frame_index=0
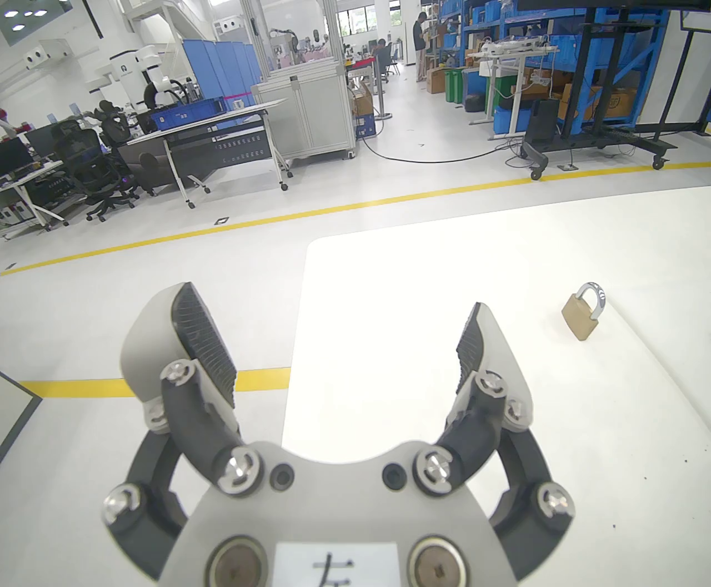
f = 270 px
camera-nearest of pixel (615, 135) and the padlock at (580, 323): The padlock at (580, 323).
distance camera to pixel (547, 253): 39 cm.
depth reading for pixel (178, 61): 370 cm.
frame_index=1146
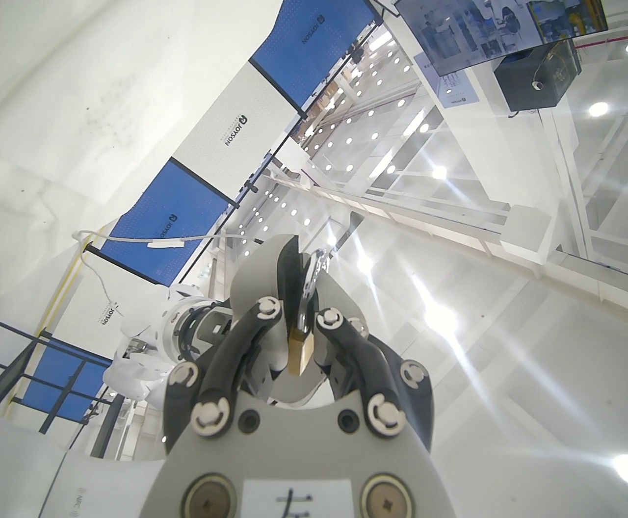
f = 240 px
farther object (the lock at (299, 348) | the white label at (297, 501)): The lock.
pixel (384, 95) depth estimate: 459 cm.
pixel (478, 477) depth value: 274 cm.
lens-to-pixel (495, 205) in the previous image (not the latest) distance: 182 cm.
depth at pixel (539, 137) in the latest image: 301 cm.
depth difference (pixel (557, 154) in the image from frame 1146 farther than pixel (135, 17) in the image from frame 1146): 290 cm.
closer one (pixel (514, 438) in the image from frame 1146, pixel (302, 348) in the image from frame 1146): Pixel (302, 348) in the image from frame 1146.
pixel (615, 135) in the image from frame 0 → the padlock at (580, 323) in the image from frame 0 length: 280 cm.
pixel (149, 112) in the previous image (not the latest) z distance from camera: 274 cm.
